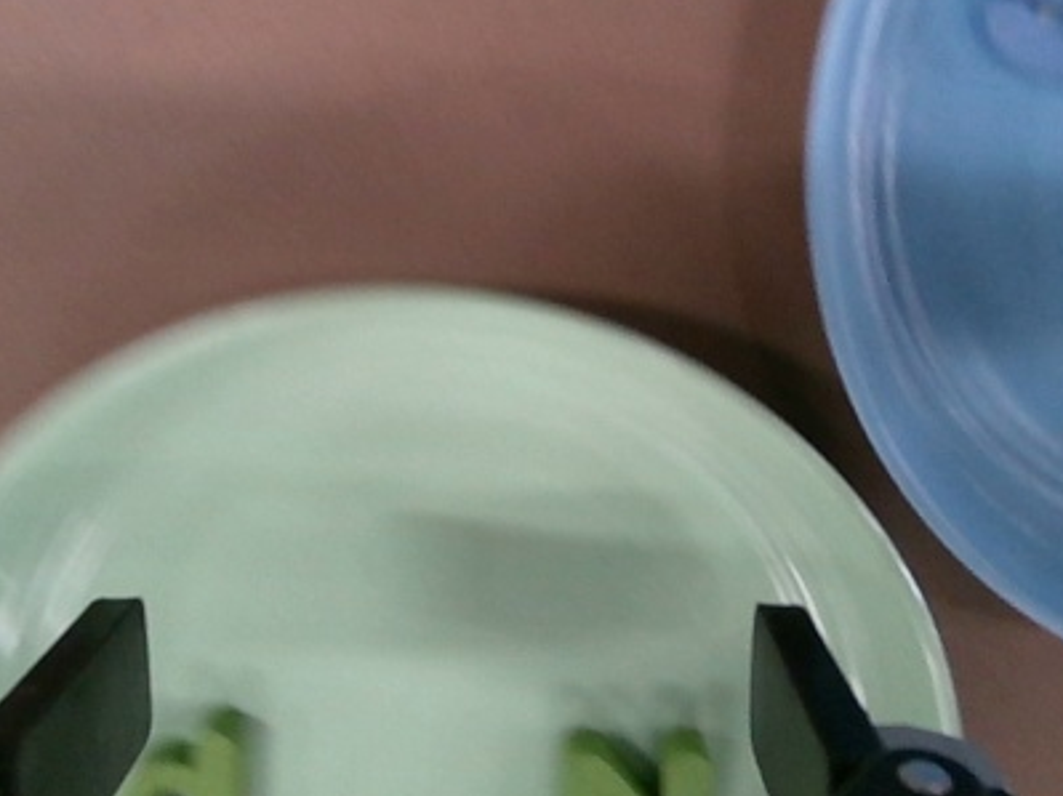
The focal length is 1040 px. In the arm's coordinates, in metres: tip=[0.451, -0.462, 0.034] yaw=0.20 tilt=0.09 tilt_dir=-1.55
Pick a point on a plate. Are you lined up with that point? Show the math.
Plate: pixel (432, 533)
Going straight down, the gripper lands at: (465, 555)
Error right in the picture ≈ -0.006 m
Error up in the picture ≈ 0.004 m
Picture right, in the arm's axes = (cos(yaw), sin(yaw)) = (cos(0.20), sin(0.20)) = (0.980, 0.199)
Picture up, in the arm's axes = (-sin(yaw), cos(yaw)) = (-0.199, 0.980)
Move = error right · picture right + error up · picture up = -0.006 · (0.980, 0.199) + 0.004 · (-0.199, 0.980) = (-0.007, 0.003) m
Target = tip + move = (0.451, -0.462) + (-0.007, 0.003) = (0.444, -0.459) m
Distance to move = √((-0.007)² + 0.003²) = 0.008 m
Lined up (within 0.02 m)? 0.008 < 0.02, so yes
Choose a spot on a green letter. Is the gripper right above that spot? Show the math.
Green letter: pixel (608, 792)
Going straight down, the gripper lands at: (465, 555)
Error right in the picture ≈ 0.027 m
Error up in the picture ≈ -0.048 m
Picture right, in the arm's axes = (cos(yaw), sin(yaw)) = (cos(0.20), sin(0.20)) = (0.980, 0.199)
Picture up, in the arm's axes = (-sin(yaw), cos(yaw)) = (-0.199, 0.980)
Move = error right · picture right + error up · picture up = 0.027 · (0.980, 0.199) + (-0.048) · (-0.199, 0.980) = (0.036, -0.042) m
Target = tip + move = (0.451, -0.462) + (0.036, -0.042) = (0.487, -0.504) m
Distance to move = √(0.036² + (-0.042)²) = 0.055 m
Lined up (within 0.02 m)? 0.055 ≥ 0.02, so no
